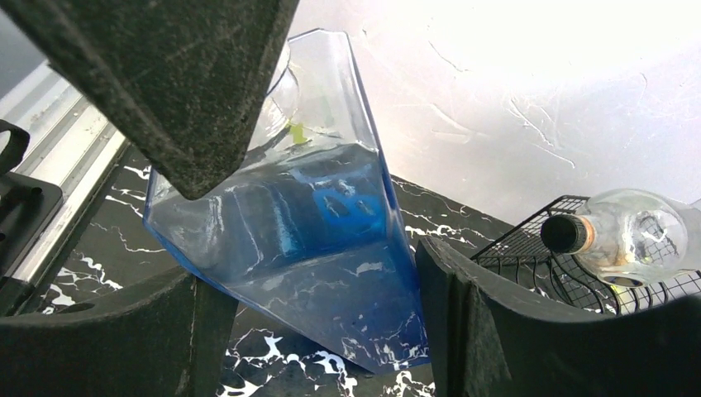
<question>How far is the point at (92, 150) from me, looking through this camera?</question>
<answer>29.9 centimeters from the camera.</answer>
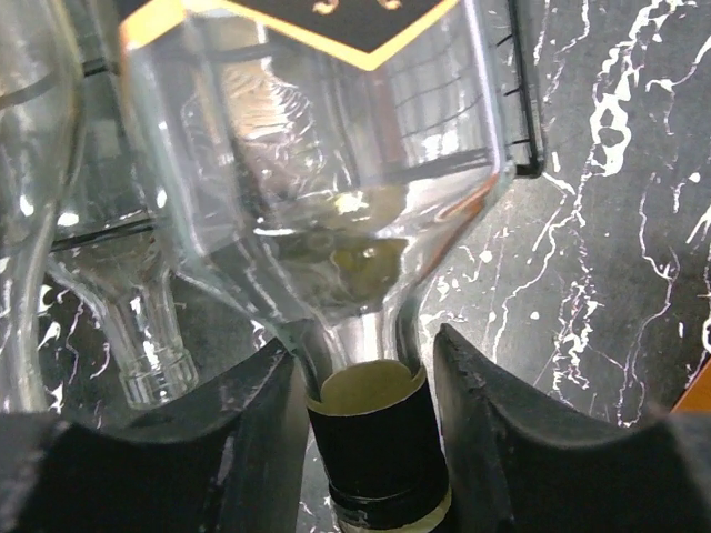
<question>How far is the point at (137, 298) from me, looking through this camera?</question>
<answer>20.1 centimeters from the camera.</answer>
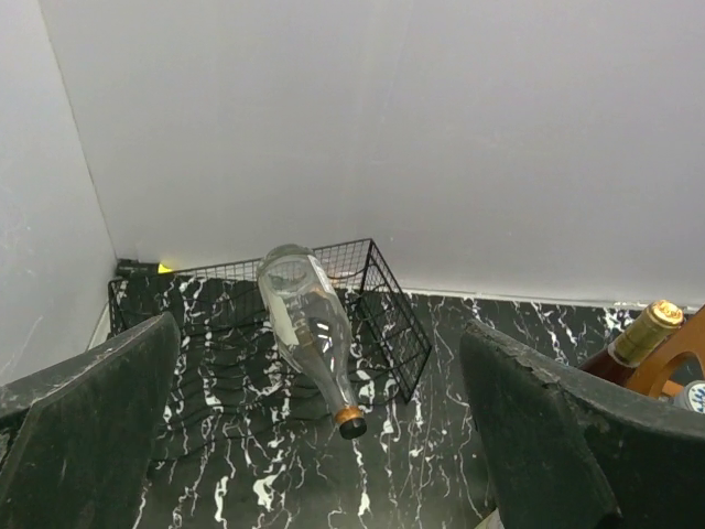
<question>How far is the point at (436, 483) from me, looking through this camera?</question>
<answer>62.2 centimeters from the camera.</answer>
